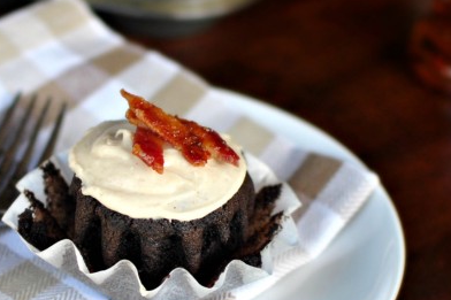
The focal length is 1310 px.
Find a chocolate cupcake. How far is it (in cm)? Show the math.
Pixel: (155, 200)
Edge pixels: (27, 191), (282, 212)
Apparent span = sqrt((282 - 27)^2 + (212 - 191)^2) = 256 px
Physical span ≈ 8.5 cm
Depth = focal length * physical span / apparent span = 1310 * 8.5 / 256 = 43.5 cm
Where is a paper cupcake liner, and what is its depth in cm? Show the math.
Pixel: (177, 278)
Edge pixels: (21, 239), (295, 246)
Apparent span = sqrt((295 - 21)^2 + (246 - 239)^2) = 274 px
Physical span ≈ 9.0 cm
Depth = focal length * physical span / apparent span = 1310 * 9.0 / 274 = 43.0 cm
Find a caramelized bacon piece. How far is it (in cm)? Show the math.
Pixel: (178, 132)
Edge pixels: (120, 92), (237, 163)
Apparent span = sqrt((237 - 120)^2 + (163 - 92)^2) = 137 px
Physical span ≈ 4.6 cm
Depth = focal length * physical span / apparent span = 1310 * 4.6 / 137 = 44.0 cm
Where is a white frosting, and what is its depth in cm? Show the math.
Pixel: (147, 184)
Edge pixels: (69, 159), (235, 193)
Apparent span = sqrt((235 - 69)^2 + (193 - 159)^2) = 169 px
Physical span ≈ 5.6 cm
Depth = focal length * physical span / apparent span = 1310 * 5.6 / 169 = 43.4 cm
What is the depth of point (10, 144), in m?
0.51
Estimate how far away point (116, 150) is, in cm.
43.5
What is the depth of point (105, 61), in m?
0.55
